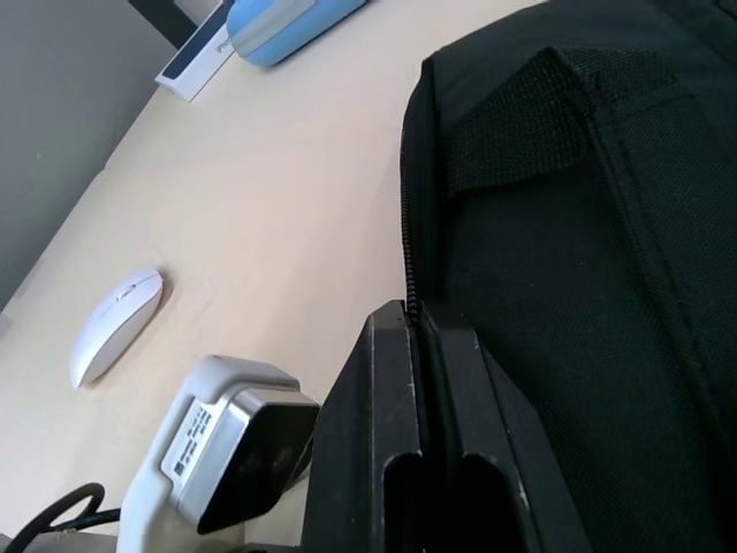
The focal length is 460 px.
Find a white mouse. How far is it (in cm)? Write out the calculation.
Location: (129, 305)
Edge pixels: (70, 377), (157, 272)
Span in the image = √((157 - 70)² + (377 - 272)²) = 136 px
True span ≈ 9.7 cm
Depth = focal length · true span / span in the image = 460 · 9.7 / 136 = 32.8 cm
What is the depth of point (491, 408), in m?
0.065
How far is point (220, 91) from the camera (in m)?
0.514
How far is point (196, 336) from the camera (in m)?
0.286
